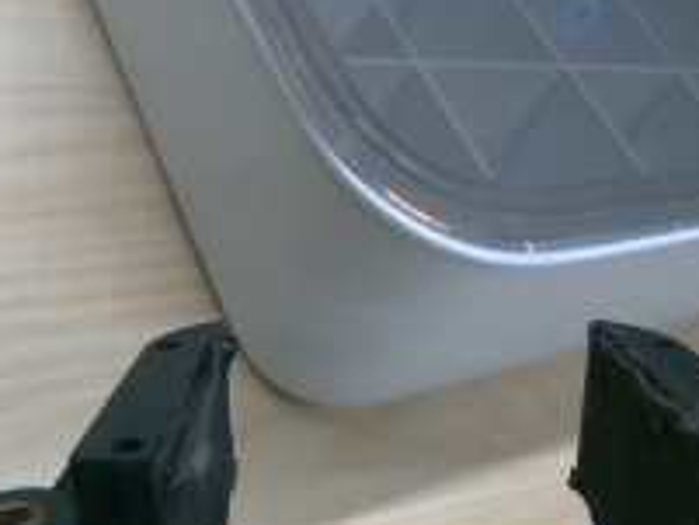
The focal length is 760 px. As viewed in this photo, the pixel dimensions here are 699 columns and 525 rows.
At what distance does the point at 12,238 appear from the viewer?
0.645 ft

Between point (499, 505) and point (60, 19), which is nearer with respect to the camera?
point (499, 505)

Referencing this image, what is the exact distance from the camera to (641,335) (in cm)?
9.5

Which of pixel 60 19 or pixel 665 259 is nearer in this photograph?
pixel 665 259

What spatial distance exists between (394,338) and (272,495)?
0.171 ft

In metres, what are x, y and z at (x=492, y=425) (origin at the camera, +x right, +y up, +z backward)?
(0.044, -0.050, -0.228)

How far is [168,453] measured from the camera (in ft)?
0.239

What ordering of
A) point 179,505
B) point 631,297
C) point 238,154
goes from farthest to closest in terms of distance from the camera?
point 631,297
point 238,154
point 179,505

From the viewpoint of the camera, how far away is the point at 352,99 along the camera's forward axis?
14.3cm

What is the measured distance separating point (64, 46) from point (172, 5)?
0.067 meters

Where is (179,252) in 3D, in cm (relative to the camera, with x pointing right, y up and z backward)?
(-4.9, 0.3, -21.7)

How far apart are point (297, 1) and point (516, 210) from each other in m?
0.060

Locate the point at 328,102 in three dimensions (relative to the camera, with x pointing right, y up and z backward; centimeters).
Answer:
(-0.4, 2.9, -14.2)

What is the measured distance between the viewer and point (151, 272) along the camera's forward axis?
209 millimetres

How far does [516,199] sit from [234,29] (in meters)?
0.072

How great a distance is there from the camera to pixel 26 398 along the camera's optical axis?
17.3cm

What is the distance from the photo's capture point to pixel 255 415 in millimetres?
196

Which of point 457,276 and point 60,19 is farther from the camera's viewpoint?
point 60,19

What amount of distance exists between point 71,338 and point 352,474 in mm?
80

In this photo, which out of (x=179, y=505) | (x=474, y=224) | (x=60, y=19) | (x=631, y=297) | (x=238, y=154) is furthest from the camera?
(x=60, y=19)

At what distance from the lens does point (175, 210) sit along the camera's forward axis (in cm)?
22.5

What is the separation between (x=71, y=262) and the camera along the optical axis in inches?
7.87

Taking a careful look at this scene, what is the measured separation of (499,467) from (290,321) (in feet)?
0.284
